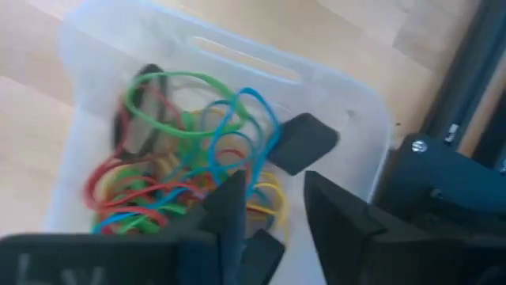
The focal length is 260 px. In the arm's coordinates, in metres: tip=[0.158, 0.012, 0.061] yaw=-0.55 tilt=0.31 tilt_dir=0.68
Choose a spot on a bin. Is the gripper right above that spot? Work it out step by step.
Bin: at (347, 111)
Where the gripper would land: (256, 160)
Error right in the image ≈ 0.068 m
Error up in the image ≈ 0.035 m
Image right, in the arm's axes = (cos(yaw), sin(yaw)) = (cos(-0.55), sin(-0.55)) = (0.853, -0.523)
Image up, in the arm's axes = (-sin(yaw), cos(yaw)) = (0.523, 0.853)
Move = error right · image right + error up · image up = 0.068 · (0.853, -0.523) + 0.035 · (0.523, 0.853) = (0.076, -0.006) m
Goal = tip + move = (0.158, 0.012) + (0.076, -0.006) = (0.234, 0.006) m
Distance to move = √(0.076² + (-0.006)²) = 0.076 m
Lined up (within 0.02 m)? 0.076 ≥ 0.02, so no
